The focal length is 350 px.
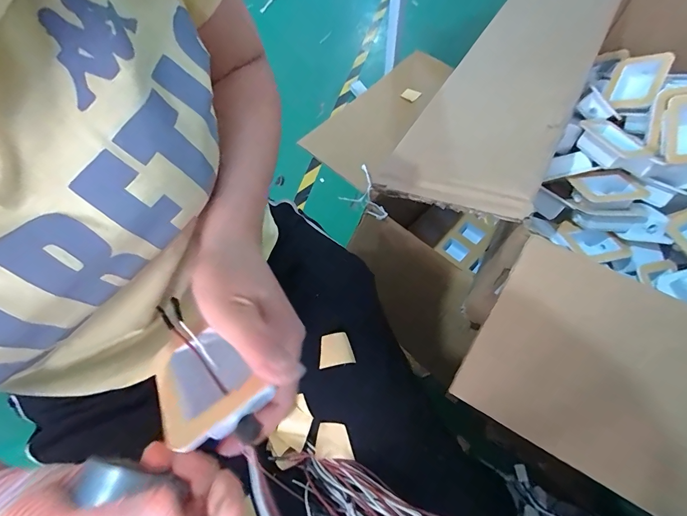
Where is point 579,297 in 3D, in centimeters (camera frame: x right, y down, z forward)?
(18.8, 3.2, 28.1)

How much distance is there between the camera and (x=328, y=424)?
34.6cm

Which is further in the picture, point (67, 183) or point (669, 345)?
point (669, 345)

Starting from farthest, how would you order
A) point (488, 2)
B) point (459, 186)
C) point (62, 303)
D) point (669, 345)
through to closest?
point (488, 2), point (459, 186), point (669, 345), point (62, 303)

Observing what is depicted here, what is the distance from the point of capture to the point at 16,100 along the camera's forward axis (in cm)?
15.5

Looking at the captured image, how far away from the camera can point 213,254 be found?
21.4cm

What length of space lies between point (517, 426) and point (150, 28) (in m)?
0.374

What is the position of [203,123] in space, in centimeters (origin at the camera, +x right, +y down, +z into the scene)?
(-8.1, -7.8, 20.3)

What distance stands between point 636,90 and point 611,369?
1.546 feet

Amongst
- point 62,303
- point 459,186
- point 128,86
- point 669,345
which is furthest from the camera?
point 459,186

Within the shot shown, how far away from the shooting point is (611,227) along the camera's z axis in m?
0.452

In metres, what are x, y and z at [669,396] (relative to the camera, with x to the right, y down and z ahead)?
(0.245, 0.104, 0.265)

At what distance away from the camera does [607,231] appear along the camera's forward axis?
0.462m

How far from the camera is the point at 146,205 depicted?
0.624ft

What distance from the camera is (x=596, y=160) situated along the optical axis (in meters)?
0.440

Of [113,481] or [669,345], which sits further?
[669,345]

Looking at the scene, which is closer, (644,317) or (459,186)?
(644,317)

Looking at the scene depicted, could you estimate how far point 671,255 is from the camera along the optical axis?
0.451 meters

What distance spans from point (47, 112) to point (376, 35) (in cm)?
167.3

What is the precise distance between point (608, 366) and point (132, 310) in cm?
36.9

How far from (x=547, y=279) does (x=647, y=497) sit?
0.577 ft

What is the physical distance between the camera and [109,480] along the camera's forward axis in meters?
0.173

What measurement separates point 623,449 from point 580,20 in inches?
25.70
